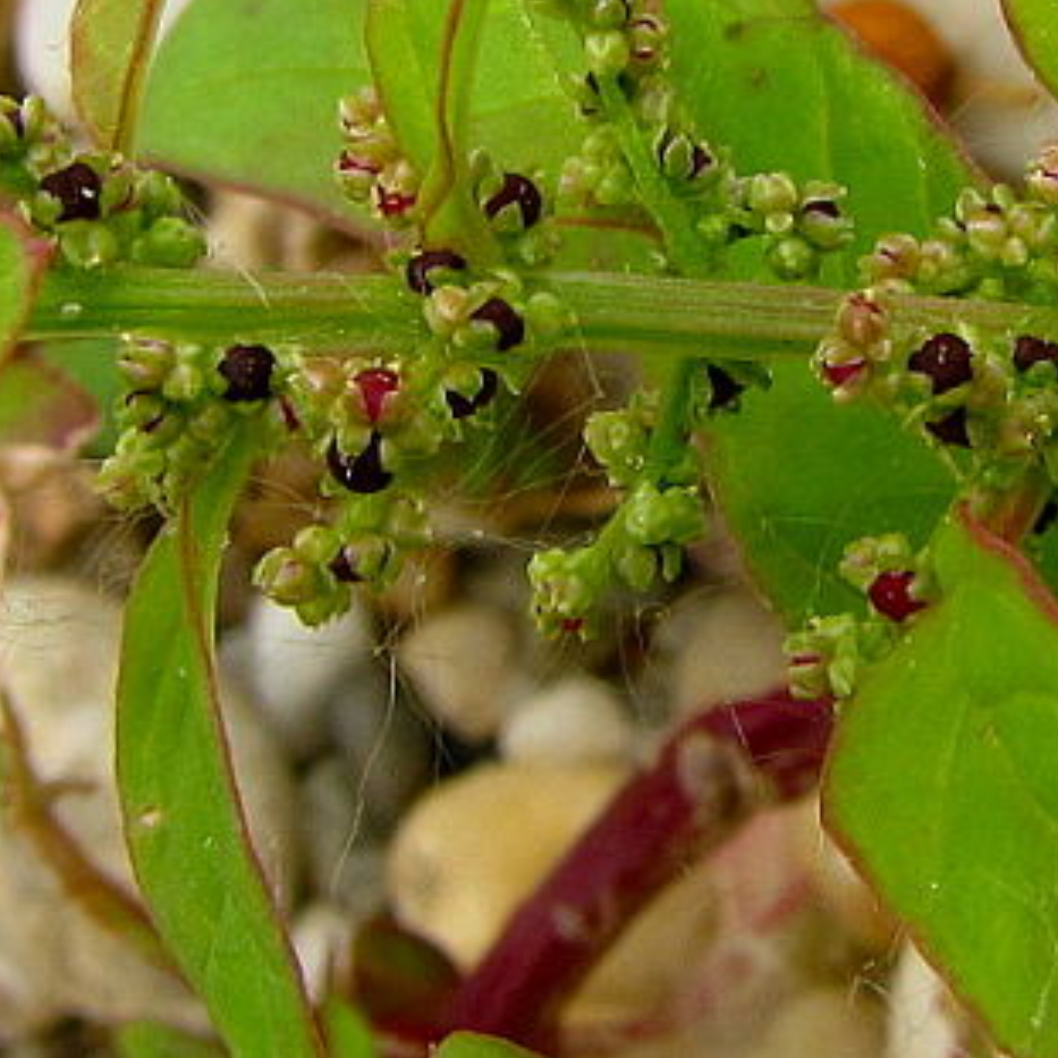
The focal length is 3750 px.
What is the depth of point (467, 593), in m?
0.113
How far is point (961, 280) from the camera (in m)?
0.067
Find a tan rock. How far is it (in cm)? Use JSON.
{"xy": [488, 848], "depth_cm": 10.6}
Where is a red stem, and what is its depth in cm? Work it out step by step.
Pixel: (641, 855)
Opposite edges: (447, 1029), (824, 702)
Apparent span = √((824 - 447)² + (1029 - 702)²) = 499 px
Physical span ≈ 1.3 cm
Depth = focal length × physical span / apparent span = 3750 × 1.3 / 499 = 9.8 cm
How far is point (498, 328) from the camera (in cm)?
6.5
